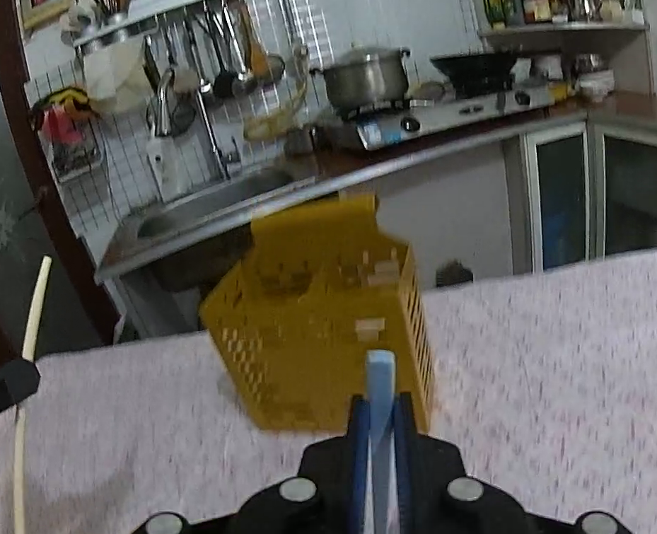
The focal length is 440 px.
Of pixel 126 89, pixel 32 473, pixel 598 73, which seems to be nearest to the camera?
pixel 32 473

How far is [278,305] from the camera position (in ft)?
0.949

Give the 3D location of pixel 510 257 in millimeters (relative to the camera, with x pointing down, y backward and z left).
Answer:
(-39, -1389, -614)

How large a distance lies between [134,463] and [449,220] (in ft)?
3.586

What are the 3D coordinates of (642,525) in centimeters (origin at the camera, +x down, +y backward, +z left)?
(15.6, -17.6, -18.6)

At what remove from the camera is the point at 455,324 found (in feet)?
1.367

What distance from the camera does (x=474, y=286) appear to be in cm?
46.6

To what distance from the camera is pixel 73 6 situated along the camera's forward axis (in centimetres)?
103.8

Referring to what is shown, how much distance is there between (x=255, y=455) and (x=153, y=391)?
0.182 metres

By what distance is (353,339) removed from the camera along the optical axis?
11.25 inches

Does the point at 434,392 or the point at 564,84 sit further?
the point at 564,84

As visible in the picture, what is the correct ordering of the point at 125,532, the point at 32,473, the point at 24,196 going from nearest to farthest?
1. the point at 125,532
2. the point at 32,473
3. the point at 24,196

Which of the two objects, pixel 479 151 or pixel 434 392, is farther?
pixel 479 151

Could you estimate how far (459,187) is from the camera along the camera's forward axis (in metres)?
1.219

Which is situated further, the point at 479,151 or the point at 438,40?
the point at 438,40

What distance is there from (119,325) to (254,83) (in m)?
0.936

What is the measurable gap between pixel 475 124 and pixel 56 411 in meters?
1.229

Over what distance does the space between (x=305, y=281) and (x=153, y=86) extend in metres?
1.210

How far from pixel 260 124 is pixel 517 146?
0.832 meters

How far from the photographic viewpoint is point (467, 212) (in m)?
1.261

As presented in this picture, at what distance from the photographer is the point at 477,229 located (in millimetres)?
1299

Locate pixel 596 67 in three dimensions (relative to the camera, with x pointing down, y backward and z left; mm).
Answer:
(-889, -1474, -1121)

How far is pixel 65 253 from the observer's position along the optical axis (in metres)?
1.387
